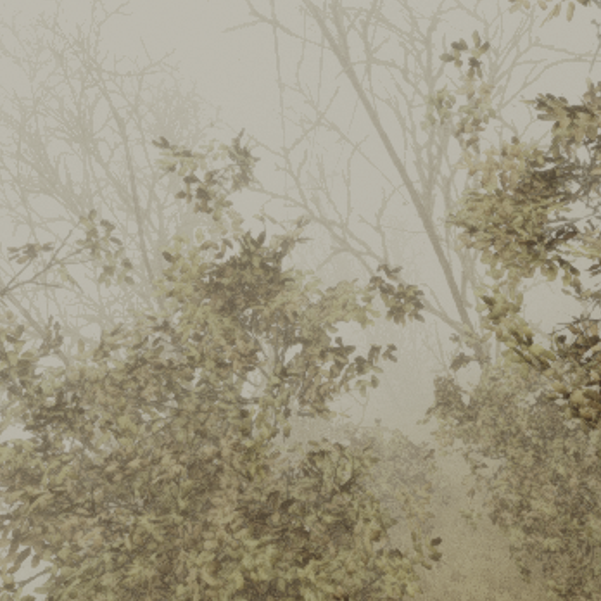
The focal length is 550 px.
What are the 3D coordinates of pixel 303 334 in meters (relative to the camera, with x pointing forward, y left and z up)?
(5.67, -0.04, -0.33)

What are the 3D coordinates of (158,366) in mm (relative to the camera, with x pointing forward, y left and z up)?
(4981, 1238, -571)

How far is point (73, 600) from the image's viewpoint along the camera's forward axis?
4.76 m

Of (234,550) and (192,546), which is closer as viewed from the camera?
(234,550)

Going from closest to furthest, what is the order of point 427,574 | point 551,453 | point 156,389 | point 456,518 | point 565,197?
1. point 565,197
2. point 156,389
3. point 551,453
4. point 427,574
5. point 456,518

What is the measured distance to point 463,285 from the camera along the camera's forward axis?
8.46 metres

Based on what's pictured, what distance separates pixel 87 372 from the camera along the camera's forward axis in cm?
487

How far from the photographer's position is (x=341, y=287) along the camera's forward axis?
582 cm

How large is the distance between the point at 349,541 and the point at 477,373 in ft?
73.8

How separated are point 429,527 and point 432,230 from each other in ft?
16.4

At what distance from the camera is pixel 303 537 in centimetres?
514

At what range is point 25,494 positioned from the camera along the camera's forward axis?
4.20 m

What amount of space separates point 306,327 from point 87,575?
115 inches

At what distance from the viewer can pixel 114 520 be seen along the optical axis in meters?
5.39

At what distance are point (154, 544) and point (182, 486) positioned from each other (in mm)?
567

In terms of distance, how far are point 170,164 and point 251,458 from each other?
2.48 metres

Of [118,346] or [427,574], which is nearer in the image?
[118,346]

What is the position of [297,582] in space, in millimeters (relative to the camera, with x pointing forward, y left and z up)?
(5121, 7, -2526)

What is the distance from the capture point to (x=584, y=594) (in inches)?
246

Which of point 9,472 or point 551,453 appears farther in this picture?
point 551,453

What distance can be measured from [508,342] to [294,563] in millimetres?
2895

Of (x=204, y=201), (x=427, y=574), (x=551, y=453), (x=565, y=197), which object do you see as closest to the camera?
(x=565, y=197)

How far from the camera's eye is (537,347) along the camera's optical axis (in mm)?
3343
